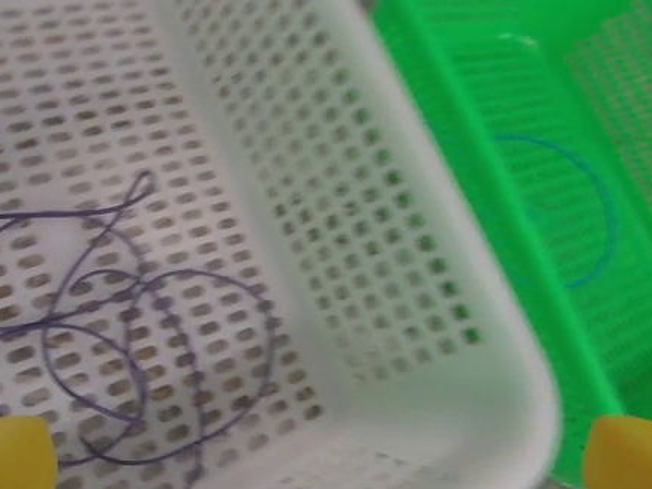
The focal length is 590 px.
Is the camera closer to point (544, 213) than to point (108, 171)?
No.

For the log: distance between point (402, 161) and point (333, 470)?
13.3 cm.

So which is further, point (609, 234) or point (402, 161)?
Point (609, 234).

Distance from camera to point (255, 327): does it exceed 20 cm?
Yes.

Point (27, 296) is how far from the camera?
25.0 cm.

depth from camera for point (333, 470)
24.9 cm.

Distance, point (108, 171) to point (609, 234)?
35.1 cm.

